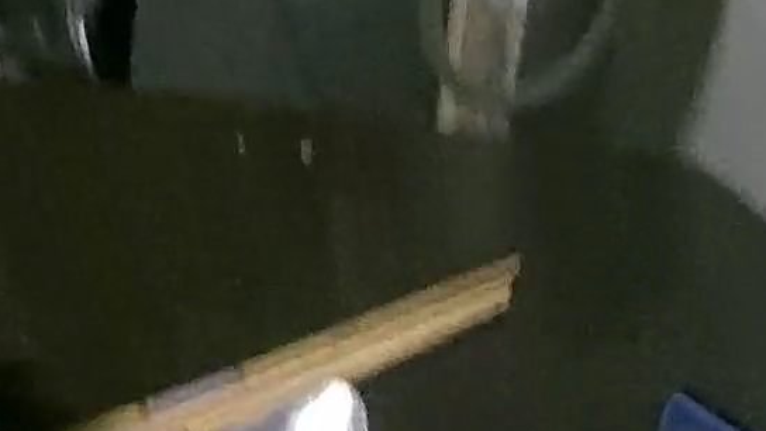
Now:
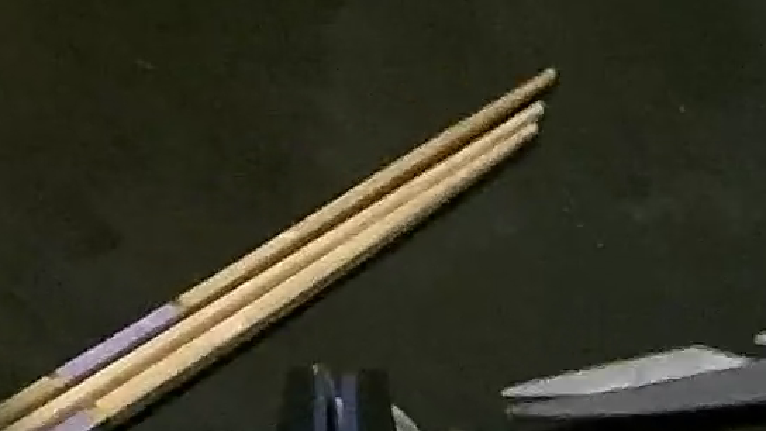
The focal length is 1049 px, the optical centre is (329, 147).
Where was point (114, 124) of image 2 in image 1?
[146, 248]
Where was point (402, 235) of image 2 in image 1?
[404, 360]
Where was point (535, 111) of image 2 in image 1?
[507, 281]
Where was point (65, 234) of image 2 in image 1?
[118, 320]
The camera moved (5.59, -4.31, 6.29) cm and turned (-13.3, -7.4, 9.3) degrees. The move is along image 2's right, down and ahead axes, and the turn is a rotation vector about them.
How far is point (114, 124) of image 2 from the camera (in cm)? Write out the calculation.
Match in image 1: (146, 248)
Lens distortion: small
With the camera's turn undone = (146, 248) rotated by (13.3, 7.4, -9.3) degrees = (282, 21)
Shift in x = 282 - 114 = 168 px
Pixels from centre = 282 - 329 = -47 px
Depth = (focal length * move right - pixels from centre * move ahead) / shift = (1049 * 5.59 - (-47) * 6.29) / 168 = (5863.91 - (-295.63)) / 168 = 6159.54 / 168 = 36.7 cm
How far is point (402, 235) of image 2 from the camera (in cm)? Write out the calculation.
Match in image 1: (404, 360)
Lens distortion: small
With the camera's turn undone = (404, 360) rotated by (13.3, 7.4, -9.3) degrees = (554, 90)
Shift in x = 554 - 402 = 152 px
Pixels from centre = 554 - 329 = 225 px
Depth = (focal length * move right - pixels from centre * move ahead) / shift = (1049 * 5.59 - 225 * 6.29) / 152 = (5863.91 - 1415.25) / 152 = 4448.66 / 152 = 29.3 cm
